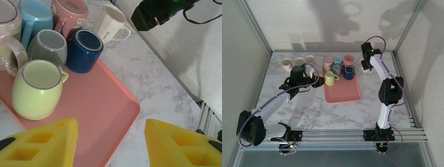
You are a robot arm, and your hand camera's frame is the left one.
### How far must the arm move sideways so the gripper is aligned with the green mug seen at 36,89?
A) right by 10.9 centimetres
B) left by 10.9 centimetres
B

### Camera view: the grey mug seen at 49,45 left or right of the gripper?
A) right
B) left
B

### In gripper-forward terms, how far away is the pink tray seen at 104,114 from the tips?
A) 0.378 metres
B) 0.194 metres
B

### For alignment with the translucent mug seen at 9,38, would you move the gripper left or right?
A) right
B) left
B

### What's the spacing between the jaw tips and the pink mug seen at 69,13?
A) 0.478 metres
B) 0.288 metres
B

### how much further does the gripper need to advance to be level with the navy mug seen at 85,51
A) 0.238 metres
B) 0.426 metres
A

